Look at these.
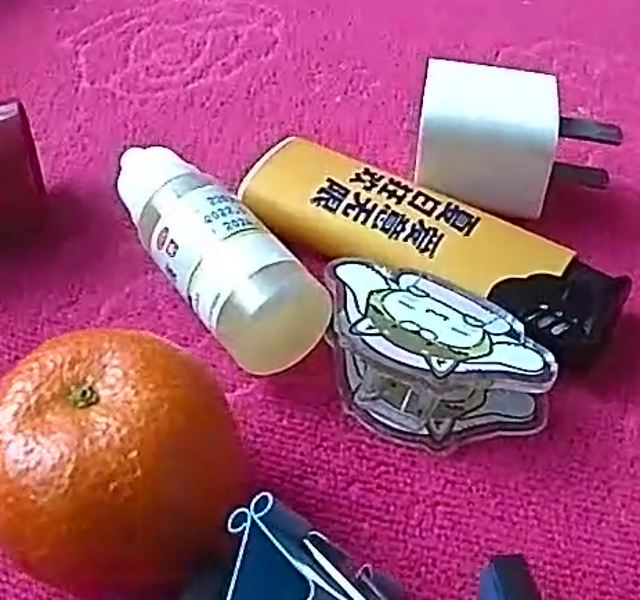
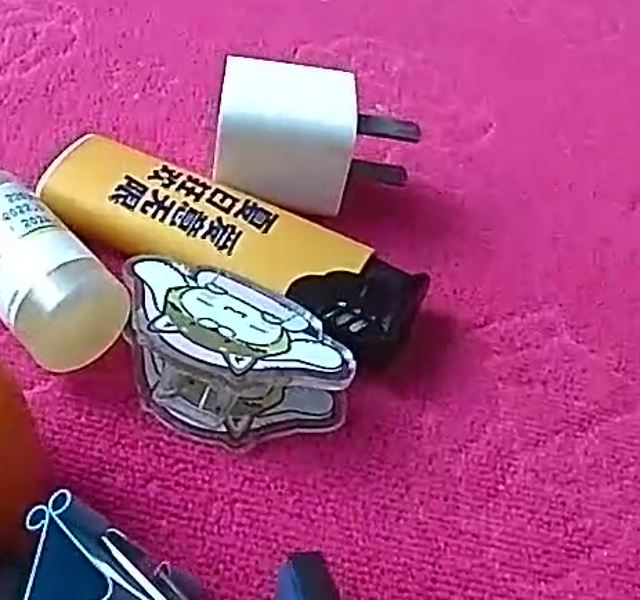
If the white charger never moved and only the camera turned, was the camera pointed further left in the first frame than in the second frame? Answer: yes
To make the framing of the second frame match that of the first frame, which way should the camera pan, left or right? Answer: left
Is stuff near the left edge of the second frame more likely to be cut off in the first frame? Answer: no
